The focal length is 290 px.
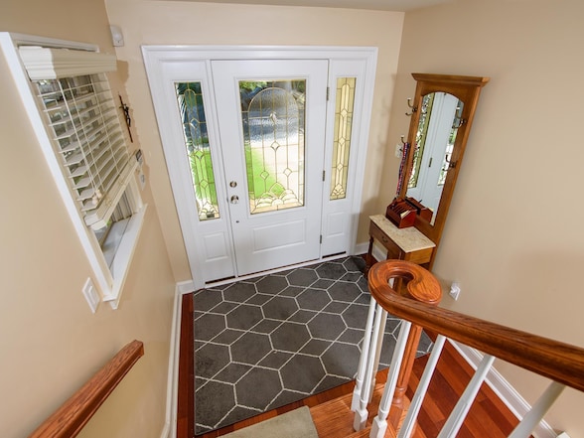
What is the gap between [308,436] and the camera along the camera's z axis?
1745mm

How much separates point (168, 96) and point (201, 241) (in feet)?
4.11

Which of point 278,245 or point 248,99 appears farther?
point 278,245

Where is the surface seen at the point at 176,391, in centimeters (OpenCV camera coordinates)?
(-79, 118, 200)

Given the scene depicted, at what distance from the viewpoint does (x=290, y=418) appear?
184cm

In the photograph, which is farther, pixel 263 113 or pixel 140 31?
pixel 263 113

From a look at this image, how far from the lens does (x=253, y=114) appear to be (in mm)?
2405

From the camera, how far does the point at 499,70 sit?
1.66 meters

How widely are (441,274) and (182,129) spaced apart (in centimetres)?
234

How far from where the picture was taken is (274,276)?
3.08 metres

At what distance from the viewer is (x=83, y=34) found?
141cm

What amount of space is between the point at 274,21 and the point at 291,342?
2456mm

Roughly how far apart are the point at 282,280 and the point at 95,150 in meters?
2.10

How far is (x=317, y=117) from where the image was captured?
2.55 m

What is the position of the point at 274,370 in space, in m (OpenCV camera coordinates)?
(-0.13, 1.12, 2.16)

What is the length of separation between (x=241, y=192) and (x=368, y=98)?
1.41 m

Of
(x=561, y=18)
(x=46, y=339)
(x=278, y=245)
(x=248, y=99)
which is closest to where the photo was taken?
(x=46, y=339)

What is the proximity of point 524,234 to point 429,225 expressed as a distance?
73 cm

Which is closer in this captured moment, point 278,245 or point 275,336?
point 275,336

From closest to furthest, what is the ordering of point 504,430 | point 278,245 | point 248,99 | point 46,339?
1. point 46,339
2. point 504,430
3. point 248,99
4. point 278,245

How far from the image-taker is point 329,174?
2.83 metres

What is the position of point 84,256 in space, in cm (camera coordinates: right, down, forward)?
(-73, 13, 105)

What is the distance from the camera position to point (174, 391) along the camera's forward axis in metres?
1.98
